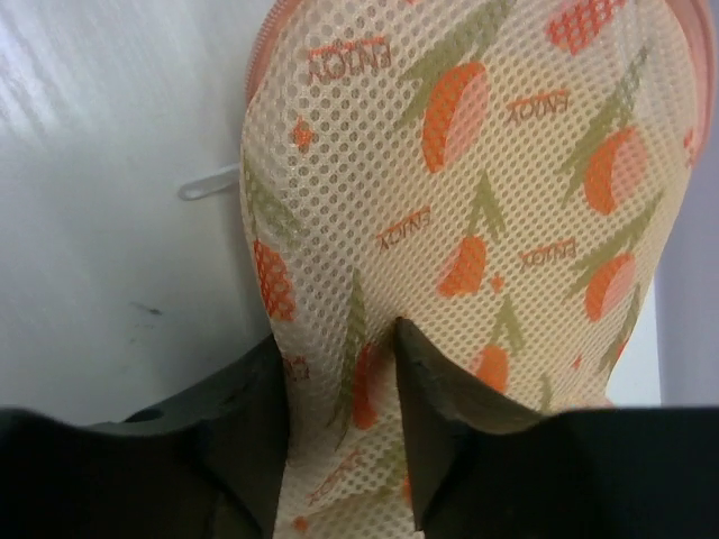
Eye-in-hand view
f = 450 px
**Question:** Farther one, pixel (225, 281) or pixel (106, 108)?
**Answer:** Pixel (225, 281)

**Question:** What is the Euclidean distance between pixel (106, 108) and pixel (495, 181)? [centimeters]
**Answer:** About 11.3 centimetres

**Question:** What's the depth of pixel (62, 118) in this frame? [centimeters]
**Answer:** About 10.7 centimetres

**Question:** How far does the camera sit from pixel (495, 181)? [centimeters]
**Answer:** About 14.2 centimetres

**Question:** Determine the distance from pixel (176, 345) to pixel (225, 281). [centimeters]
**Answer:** About 2.4 centimetres

